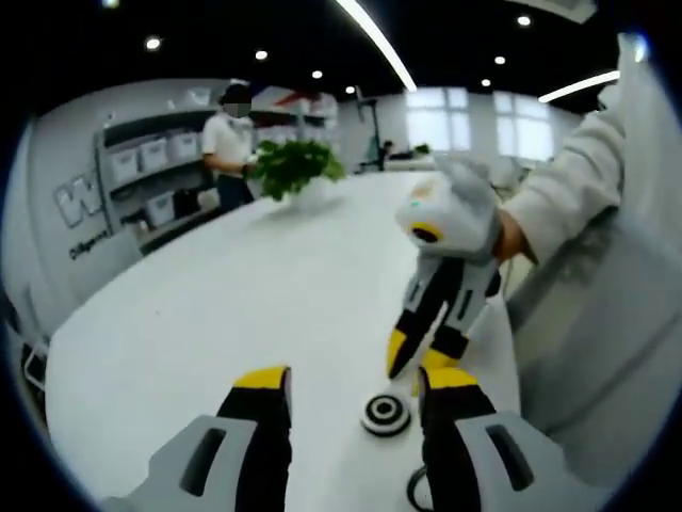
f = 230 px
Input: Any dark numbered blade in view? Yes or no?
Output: no
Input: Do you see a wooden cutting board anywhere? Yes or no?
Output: no
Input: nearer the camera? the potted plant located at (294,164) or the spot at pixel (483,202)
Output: The spot at pixel (483,202) is closer to the camera.
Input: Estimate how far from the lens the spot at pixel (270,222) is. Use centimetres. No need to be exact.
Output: Looks like 79 cm.
